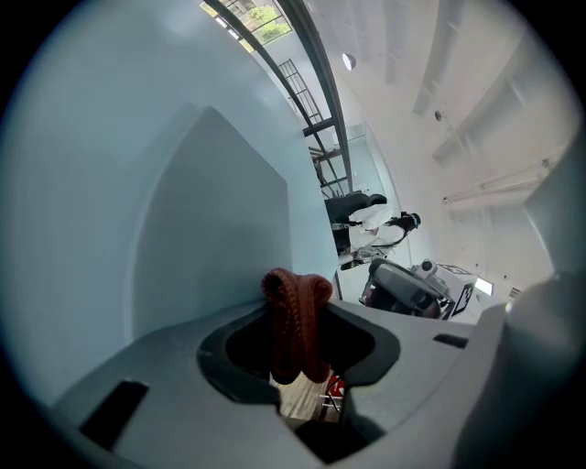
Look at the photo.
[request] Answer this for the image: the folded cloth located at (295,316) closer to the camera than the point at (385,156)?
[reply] yes
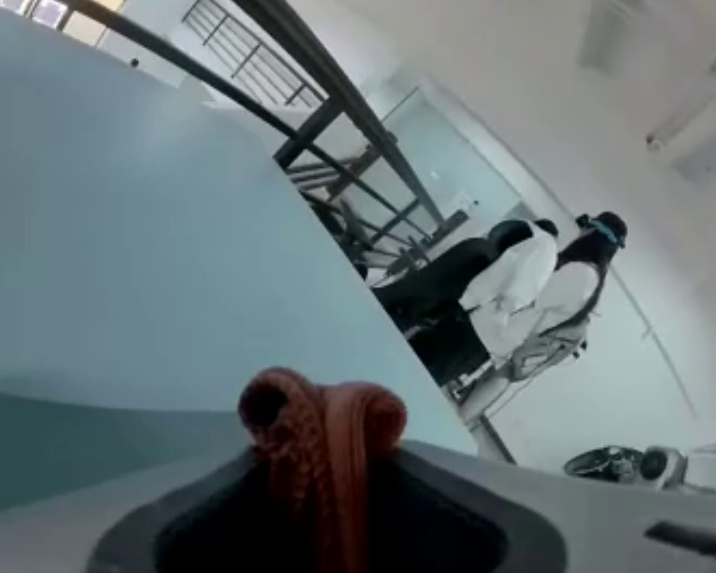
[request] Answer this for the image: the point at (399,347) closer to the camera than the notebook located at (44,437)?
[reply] no
